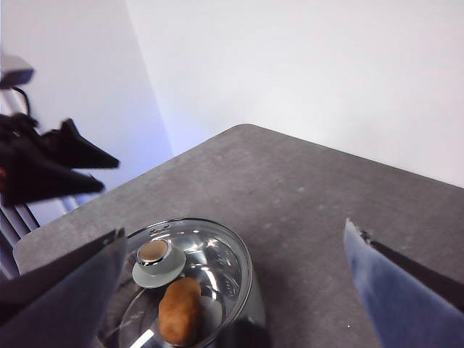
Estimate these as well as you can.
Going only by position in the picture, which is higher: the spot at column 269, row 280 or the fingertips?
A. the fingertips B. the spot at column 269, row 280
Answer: A. the fingertips
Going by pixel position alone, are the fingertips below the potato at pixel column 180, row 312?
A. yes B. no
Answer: B. no
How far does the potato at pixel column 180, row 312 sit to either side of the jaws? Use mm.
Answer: 11 millimeters to the left
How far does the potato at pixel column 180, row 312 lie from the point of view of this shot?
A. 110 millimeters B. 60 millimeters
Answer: B. 60 millimeters
